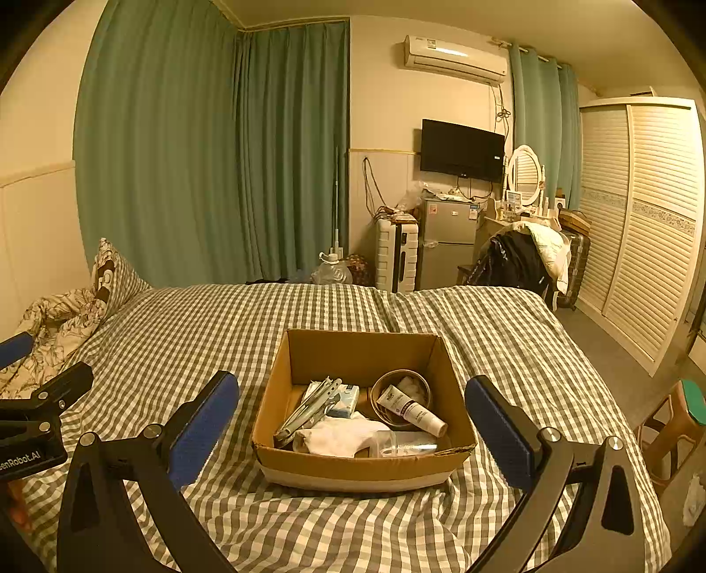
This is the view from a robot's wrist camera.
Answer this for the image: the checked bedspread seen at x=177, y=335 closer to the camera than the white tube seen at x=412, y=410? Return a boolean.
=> false
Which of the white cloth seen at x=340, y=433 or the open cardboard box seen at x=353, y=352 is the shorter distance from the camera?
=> the white cloth
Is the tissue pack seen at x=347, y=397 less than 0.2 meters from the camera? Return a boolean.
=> false
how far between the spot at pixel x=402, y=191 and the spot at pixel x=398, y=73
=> 1.033 meters
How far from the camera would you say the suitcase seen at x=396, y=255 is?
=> 1.799 meters
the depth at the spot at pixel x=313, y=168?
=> 2.021 meters
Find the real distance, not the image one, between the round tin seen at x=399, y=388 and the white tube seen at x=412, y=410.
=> 0.061 meters
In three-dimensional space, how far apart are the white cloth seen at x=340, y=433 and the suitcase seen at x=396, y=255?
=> 1.612 meters
